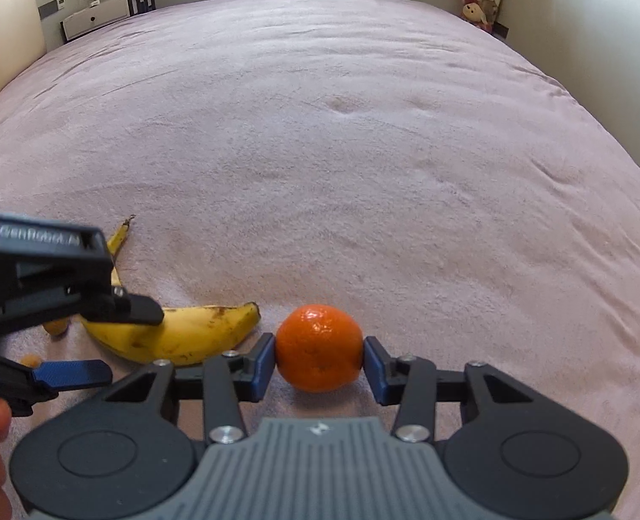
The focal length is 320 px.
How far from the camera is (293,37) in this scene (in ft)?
1.698

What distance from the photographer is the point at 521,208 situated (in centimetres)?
25.9

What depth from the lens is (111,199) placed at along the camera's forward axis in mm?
255

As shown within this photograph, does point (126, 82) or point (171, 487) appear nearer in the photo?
point (171, 487)

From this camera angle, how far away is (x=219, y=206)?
246 millimetres

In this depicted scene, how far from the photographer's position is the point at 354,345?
0.127 meters

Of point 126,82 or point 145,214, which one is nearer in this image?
point 145,214

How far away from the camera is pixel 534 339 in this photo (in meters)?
0.185

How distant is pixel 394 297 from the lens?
20.3cm

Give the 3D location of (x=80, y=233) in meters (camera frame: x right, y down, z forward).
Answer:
(-0.091, -0.011, 0.096)

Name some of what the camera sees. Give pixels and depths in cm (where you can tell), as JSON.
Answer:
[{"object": "banana", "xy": [176, 333], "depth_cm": 16.2}, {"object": "beige cushion", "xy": [10, 33]}, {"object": "white box", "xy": [97, 18]}, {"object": "pink blanket", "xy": [367, 151], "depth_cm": 29.1}, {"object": "orange tangerine", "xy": [319, 346], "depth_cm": 12.2}]

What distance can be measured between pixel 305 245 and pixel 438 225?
10.6 centimetres

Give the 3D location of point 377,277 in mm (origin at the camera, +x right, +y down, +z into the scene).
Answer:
(38, 12, 212)

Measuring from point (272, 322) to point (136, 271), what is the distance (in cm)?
11.4

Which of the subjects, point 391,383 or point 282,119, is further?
point 282,119

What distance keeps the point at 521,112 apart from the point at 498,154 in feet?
0.633

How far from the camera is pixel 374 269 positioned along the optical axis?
21.5cm

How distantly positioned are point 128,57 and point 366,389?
31.75 inches
